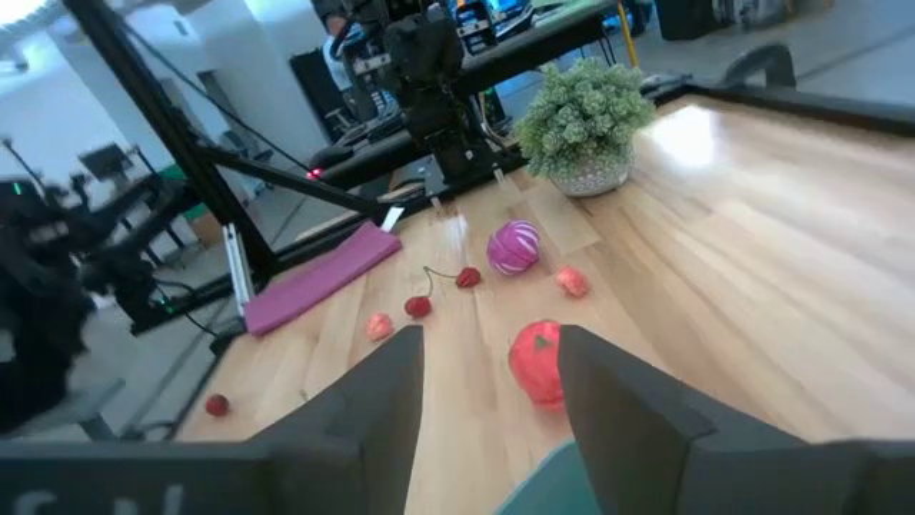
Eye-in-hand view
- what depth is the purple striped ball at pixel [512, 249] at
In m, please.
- Somewhere near 0.443 m.
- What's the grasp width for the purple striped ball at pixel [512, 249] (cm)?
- Around 4.9 cm, I'd say.
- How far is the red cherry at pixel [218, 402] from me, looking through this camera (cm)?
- Estimated at 46.1 cm.
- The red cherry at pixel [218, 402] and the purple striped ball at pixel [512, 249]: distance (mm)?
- 328 mm
